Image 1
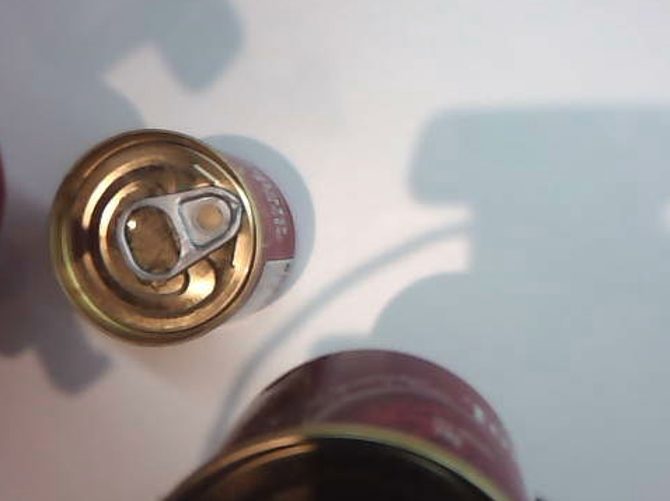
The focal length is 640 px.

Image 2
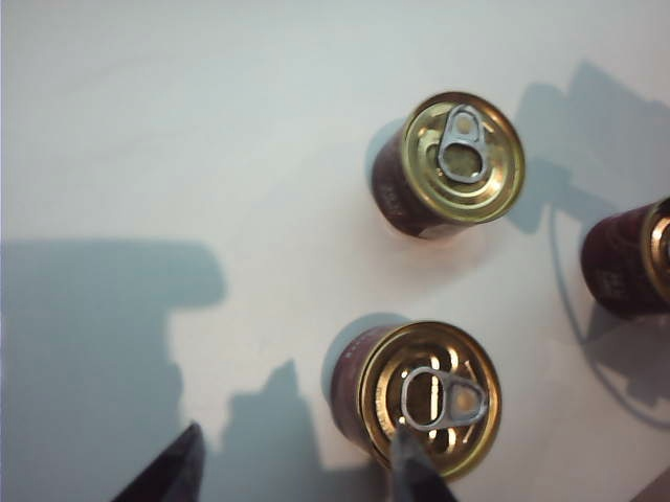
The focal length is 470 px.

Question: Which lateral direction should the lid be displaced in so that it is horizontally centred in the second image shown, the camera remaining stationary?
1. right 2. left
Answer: 2.

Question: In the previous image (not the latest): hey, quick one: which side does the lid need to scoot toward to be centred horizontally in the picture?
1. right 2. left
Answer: 1.

